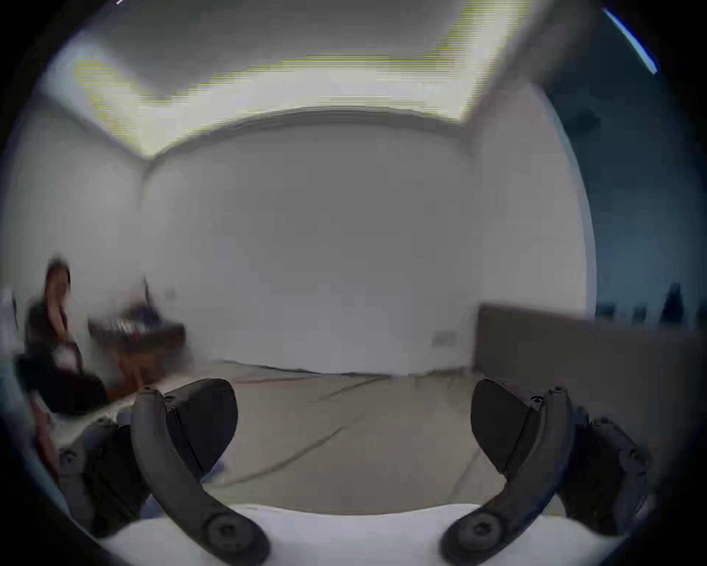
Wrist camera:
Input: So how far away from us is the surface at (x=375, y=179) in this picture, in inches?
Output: 52.2 in.
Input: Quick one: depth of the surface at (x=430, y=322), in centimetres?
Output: 130.9 cm.
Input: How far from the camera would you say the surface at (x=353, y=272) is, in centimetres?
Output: 132.6 cm.
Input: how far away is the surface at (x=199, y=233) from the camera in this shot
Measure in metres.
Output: 1.362 m.
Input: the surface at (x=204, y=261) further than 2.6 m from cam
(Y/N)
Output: N.
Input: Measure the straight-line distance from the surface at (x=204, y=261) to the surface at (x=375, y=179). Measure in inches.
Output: 55.6 in.
